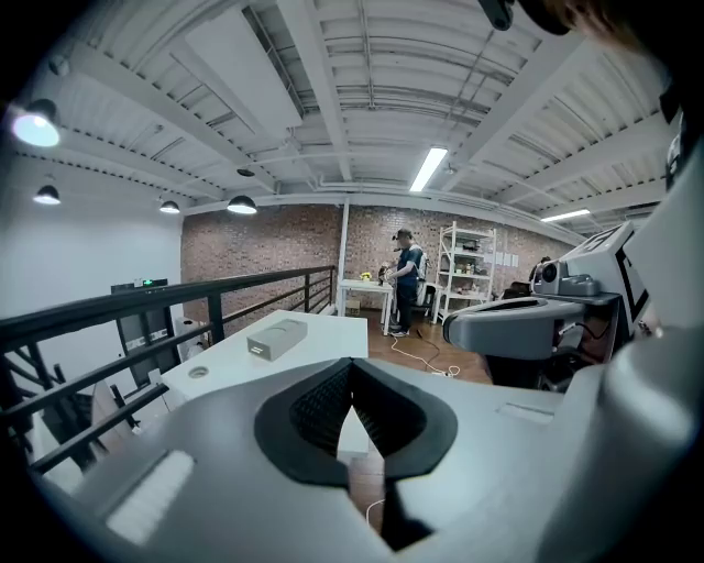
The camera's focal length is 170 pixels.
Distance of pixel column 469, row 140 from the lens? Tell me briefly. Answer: The distance between the lens and pixel column 469, row 140 is 5.1 ft.
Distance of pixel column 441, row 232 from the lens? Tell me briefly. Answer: The distance between the lens and pixel column 441, row 232 is 10.5 ft.
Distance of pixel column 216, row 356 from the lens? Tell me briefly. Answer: The distance between the lens and pixel column 216, row 356 is 1.5 ft.
